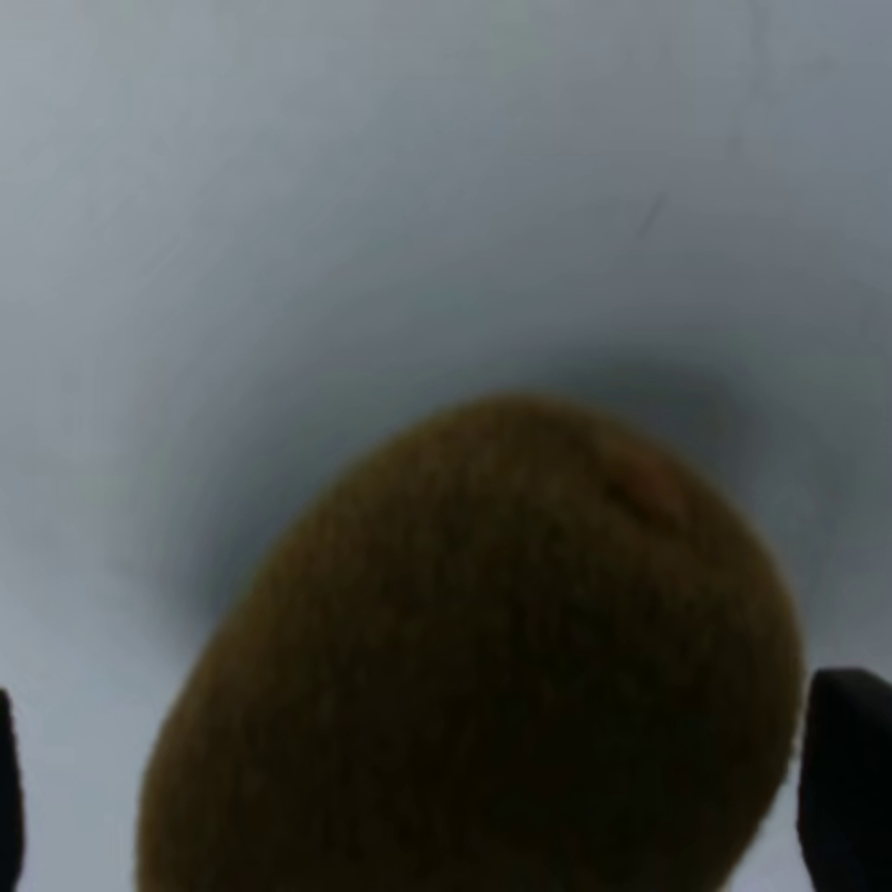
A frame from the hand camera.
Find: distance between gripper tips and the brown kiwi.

Looks like 28 mm.

